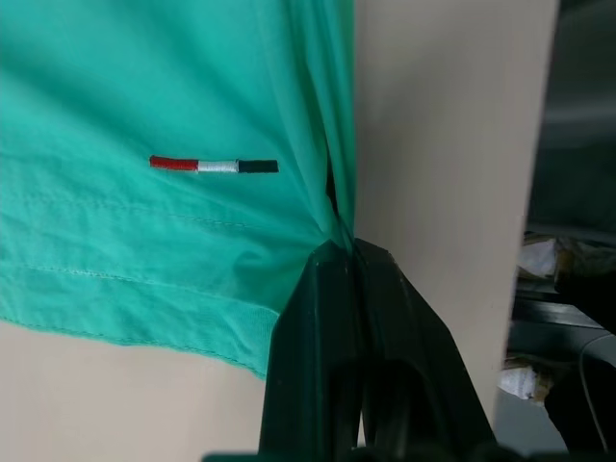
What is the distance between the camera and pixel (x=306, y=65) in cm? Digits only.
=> 8.4
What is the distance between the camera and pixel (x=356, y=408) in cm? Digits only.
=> 6.7
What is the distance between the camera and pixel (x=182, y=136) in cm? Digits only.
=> 10.4
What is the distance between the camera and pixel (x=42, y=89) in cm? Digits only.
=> 10.9
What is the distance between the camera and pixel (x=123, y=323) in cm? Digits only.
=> 12.8
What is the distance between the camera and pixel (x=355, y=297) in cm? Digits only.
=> 7.2
